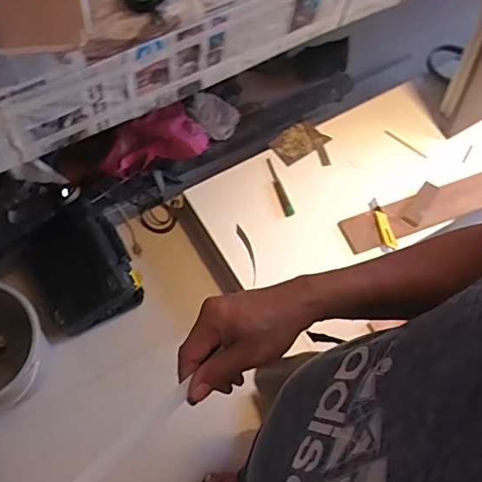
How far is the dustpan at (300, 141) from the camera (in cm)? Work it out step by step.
Edges: (272, 141), (331, 141)
True size across the view ~ 18.9 cm
Size in pixels = 331 - 272 = 59 px
Focal length ~ 500 px
Depth = focal length * true size / size in pixels = 500 * 18.9 / 59 = 160.2 cm
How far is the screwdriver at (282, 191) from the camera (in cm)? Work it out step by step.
Edges: (266, 160), (292, 216)
True size across the view ~ 19.5 cm
Size in pixels = sqrt((292 - 266)**2 + (216 - 160)**2) = 62 px
Depth = focal length * true size / size in pixels = 500 * 19.5 / 62 = 157.3 cm
